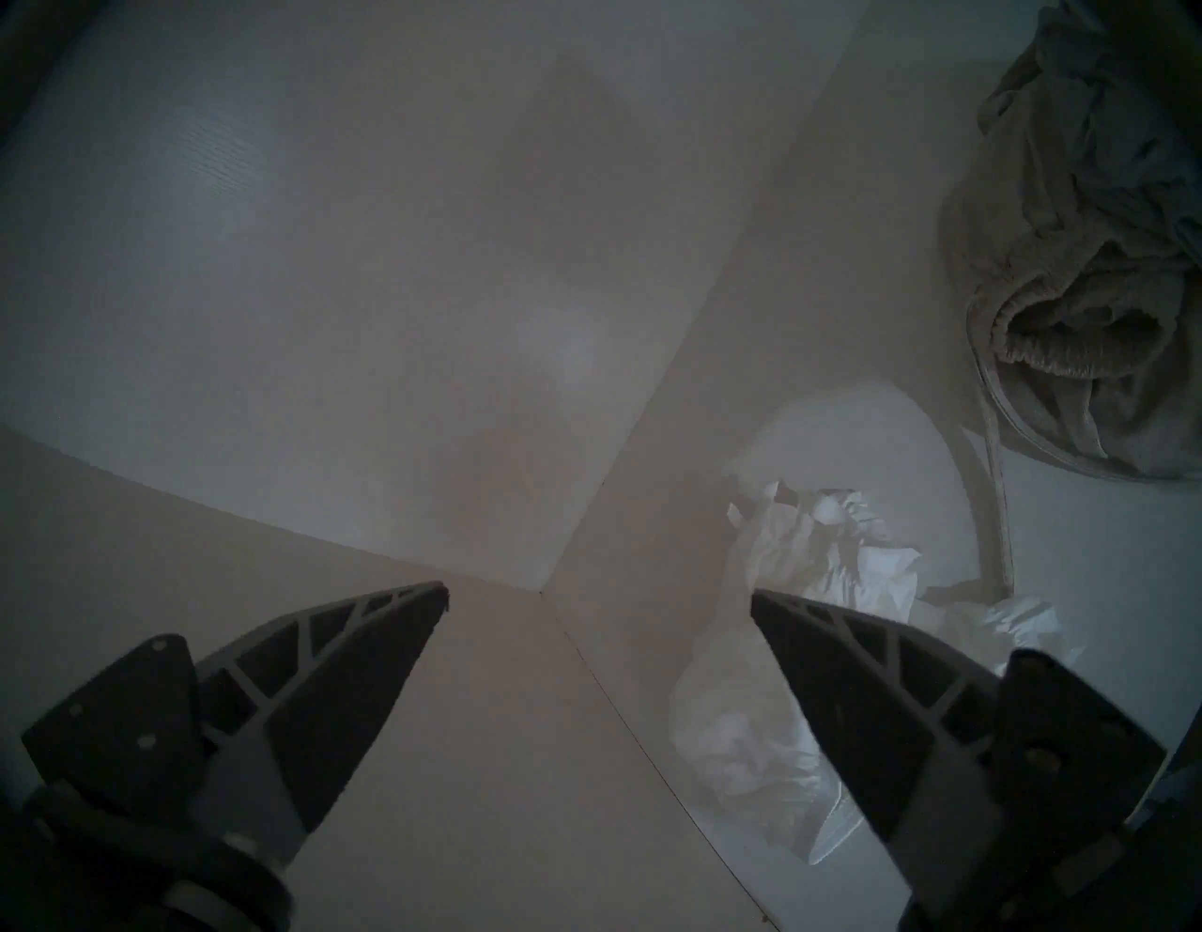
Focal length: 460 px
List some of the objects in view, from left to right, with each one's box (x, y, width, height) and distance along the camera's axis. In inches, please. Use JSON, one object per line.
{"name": "white plastic bag", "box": [669, 483, 250, 380], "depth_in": 10.6}
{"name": "white plastic bag", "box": [912, 595, 172, 81], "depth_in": 8.0}

